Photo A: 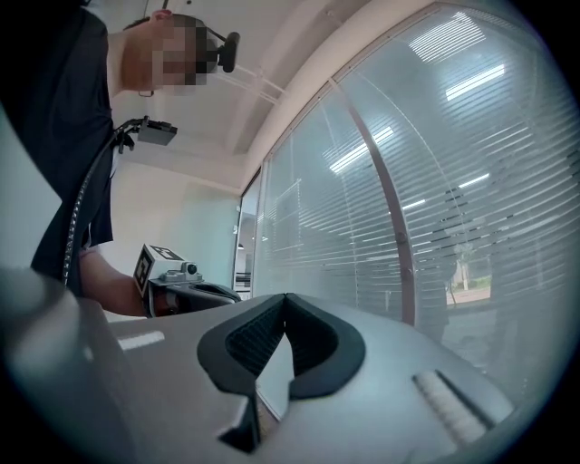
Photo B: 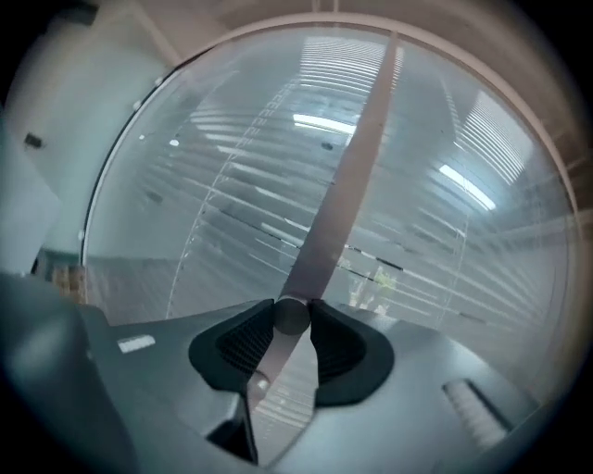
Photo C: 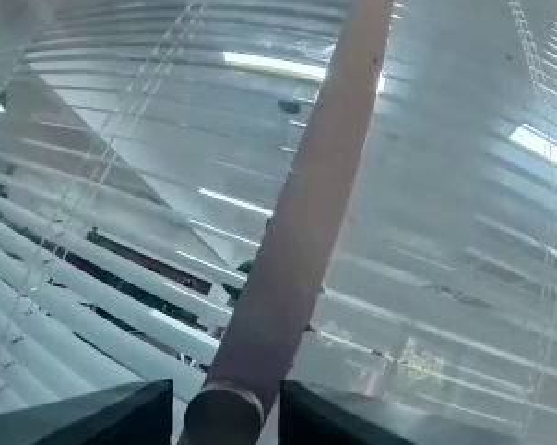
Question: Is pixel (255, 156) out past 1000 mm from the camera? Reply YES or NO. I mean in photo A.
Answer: YES

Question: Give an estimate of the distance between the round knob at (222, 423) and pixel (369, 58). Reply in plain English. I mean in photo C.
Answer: About 204 mm apart.

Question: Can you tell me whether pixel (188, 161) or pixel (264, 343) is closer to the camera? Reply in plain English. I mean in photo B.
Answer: The nearer one is pixel (264, 343).

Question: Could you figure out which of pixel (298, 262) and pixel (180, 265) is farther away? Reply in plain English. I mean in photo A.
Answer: Pixel (298, 262), it's more distant.

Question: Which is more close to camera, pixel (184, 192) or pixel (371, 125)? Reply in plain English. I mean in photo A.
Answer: Pixel (371, 125).

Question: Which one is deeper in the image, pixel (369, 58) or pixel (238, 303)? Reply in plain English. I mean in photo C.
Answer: Pixel (369, 58) lies farther out.

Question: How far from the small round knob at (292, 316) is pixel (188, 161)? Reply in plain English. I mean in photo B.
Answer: approx 322 mm

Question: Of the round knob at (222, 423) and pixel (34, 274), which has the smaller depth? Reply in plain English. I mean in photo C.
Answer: Closer: the round knob at (222, 423)

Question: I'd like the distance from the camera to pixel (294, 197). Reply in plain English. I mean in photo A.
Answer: Approximately 866 mm.

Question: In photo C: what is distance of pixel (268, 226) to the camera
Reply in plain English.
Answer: It's roughly 125 mm from the lens.

